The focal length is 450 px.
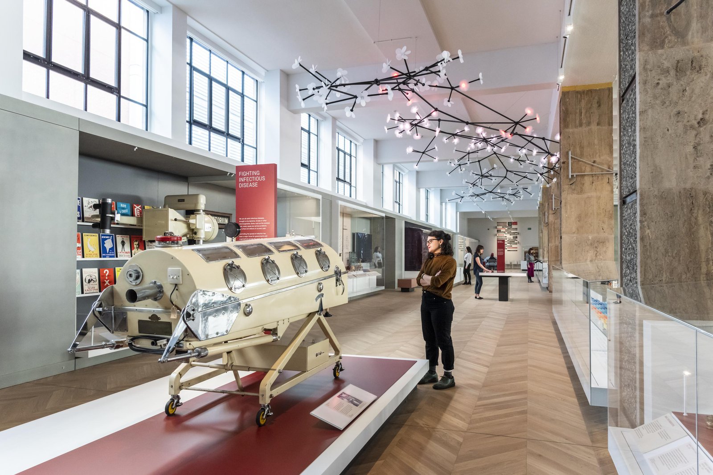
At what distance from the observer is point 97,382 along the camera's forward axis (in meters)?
4.76

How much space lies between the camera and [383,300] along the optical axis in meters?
13.1

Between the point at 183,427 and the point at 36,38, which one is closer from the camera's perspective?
the point at 183,427

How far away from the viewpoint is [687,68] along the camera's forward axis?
8.86 ft

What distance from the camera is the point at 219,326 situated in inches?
107

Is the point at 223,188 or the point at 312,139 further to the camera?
the point at 312,139

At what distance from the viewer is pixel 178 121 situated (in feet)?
26.2

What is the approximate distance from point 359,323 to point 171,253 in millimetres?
6420

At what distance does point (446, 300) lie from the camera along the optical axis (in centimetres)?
446

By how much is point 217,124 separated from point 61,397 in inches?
264

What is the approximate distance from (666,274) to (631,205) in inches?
20.2

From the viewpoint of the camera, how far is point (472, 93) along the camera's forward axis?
9.83 metres

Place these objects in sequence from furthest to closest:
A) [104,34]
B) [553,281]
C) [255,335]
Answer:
[553,281], [104,34], [255,335]

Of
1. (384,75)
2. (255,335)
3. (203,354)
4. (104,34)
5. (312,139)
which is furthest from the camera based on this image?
(312,139)

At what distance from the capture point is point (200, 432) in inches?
113

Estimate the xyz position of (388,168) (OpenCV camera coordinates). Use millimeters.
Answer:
(1451, -3082, 20297)

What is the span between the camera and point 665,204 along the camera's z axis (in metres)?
2.72

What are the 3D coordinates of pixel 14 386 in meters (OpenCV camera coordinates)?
(-3.42, 1.49, 4.52)

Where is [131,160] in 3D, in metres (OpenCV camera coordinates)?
(-3.19, -1.09, 6.40)

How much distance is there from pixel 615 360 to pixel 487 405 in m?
1.67

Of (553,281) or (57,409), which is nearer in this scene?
(57,409)

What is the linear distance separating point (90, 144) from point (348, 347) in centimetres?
427

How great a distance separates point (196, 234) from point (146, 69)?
3795 mm
